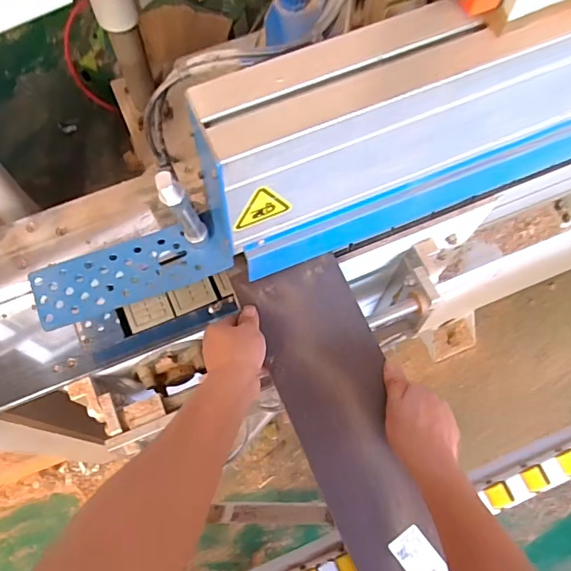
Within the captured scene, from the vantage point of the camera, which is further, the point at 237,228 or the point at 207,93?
the point at 237,228

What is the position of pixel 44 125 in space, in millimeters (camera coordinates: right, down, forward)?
(-895, -563, 1860)

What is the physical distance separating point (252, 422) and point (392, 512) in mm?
461

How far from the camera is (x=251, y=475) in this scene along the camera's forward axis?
1.32 metres

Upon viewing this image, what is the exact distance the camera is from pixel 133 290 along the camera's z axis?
55.5 cm

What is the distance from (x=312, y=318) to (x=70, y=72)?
1.70 meters

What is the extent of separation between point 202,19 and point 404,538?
1963mm

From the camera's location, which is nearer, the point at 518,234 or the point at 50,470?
the point at 518,234

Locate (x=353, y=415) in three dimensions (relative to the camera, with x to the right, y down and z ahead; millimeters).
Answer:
(81, 158, 540)

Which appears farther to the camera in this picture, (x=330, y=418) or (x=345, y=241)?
(x=345, y=241)

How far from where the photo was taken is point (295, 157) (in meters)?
0.44

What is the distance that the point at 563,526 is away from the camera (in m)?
1.35

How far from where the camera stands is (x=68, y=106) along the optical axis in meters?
1.86

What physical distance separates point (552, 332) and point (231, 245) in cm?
139.5

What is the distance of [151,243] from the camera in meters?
0.59

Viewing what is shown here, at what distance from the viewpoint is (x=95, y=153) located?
1879 mm

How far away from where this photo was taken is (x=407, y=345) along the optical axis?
1459mm

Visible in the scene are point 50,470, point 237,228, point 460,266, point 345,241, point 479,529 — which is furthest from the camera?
point 50,470

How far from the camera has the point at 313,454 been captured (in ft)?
1.74

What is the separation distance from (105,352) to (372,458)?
0.40 m

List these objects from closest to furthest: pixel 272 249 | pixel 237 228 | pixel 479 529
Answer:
1. pixel 479 529
2. pixel 237 228
3. pixel 272 249

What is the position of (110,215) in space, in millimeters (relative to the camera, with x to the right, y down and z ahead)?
(-239, -87, 663)

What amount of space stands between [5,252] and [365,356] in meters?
0.49
